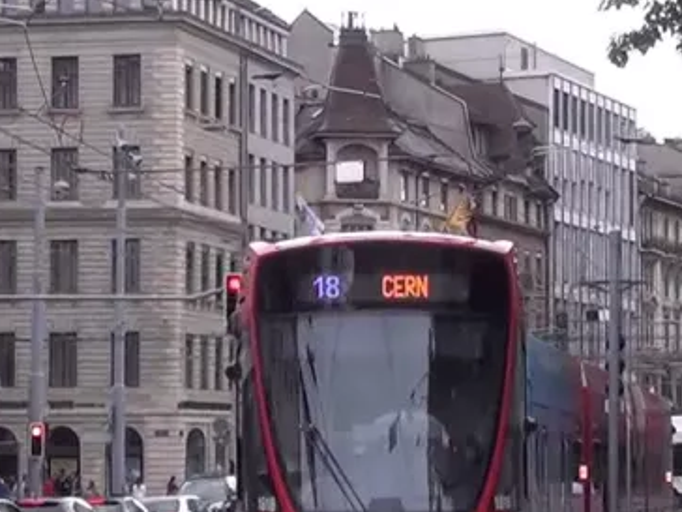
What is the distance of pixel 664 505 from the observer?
141ft

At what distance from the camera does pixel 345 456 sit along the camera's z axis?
1907 cm

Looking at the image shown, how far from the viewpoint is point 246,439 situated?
63.6ft

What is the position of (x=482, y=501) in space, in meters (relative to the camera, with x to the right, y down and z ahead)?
(1.07, 1.86, 19.06)

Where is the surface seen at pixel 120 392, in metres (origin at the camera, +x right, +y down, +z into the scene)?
(-5.53, 3.44, 63.32)

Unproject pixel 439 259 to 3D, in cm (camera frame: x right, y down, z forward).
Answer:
(77, 3, 1961)

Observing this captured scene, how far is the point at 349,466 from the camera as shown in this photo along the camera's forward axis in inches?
750

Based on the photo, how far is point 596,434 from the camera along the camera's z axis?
107 feet

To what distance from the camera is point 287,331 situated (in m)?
19.5

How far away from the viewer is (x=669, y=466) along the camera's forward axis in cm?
4546

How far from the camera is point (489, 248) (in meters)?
19.6

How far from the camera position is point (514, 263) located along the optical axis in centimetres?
2001
